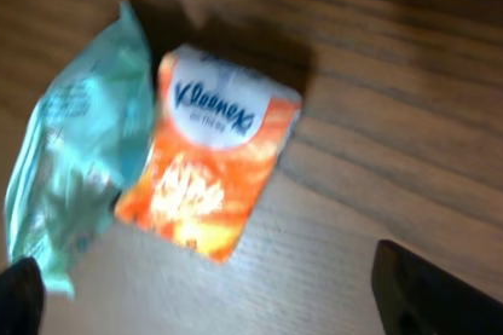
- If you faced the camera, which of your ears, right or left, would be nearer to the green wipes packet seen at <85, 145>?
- Right
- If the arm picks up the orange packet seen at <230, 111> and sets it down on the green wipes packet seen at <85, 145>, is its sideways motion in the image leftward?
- Yes
